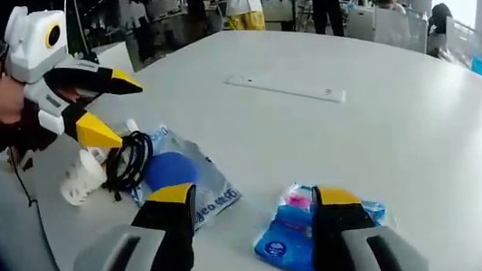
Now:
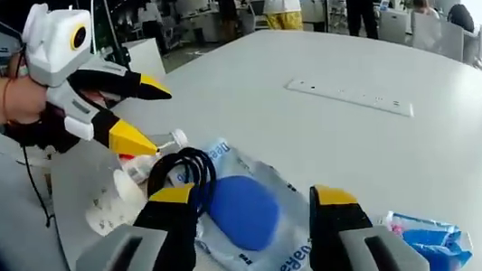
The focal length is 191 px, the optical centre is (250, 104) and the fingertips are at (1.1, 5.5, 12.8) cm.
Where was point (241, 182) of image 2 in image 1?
[171, 156]
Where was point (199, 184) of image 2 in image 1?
[139, 159]
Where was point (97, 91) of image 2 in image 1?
[73, 89]
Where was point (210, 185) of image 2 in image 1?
[147, 160]
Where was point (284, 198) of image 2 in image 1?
[202, 167]
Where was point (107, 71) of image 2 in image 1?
[81, 68]
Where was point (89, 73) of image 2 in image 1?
[64, 71]
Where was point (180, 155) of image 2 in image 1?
[129, 138]
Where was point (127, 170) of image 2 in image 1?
[91, 151]
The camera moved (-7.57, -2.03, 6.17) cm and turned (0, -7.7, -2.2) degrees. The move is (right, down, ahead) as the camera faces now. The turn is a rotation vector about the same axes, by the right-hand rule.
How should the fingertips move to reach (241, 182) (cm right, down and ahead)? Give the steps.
Same point in image 1: (171, 156)
Lens distortion: too large to triangulate
Depth by eye: about 22.6 cm
Right of the camera: about -1.2 cm
Down from the camera: about 9.9 cm
From the fingertips = (right, down, depth) - fingertips = (-1.2, 9.9, 22.6) - (1.1, 5.5, 12.8) = (-2.3, 4.4, 9.8) cm
Between the fingers? no
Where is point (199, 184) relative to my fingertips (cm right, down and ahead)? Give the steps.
Same point in image 1: (139, 159)
Lens distortion: noticeable, but triangulation still works here
With the camera's turn undone = (139, 159) rotated by (0, 7.7, 2.2) degrees = (169, 152)
Disparity in y = 152 - 184 = -32 px
Pixels from centre = 152 - 104 = 48 px
Depth = (focal length * move down - pixels from centre * move ahead) / disparity = (191 * (-2.03) - 48 * 6.17) / (-32) = (-387.73 - 296.16) / (-32) = -683.89 / (-32) = 21.4 cm
Right of the camera: about -6.3 cm
Down from the camera: about 9.9 cm
From the fingertips = (right, down, depth) - fingertips = (-6.3, 9.9, 21.4) - (1.1, 5.5, 12.8) = (-7.4, 4.4, 8.6) cm
Between the fingers? no
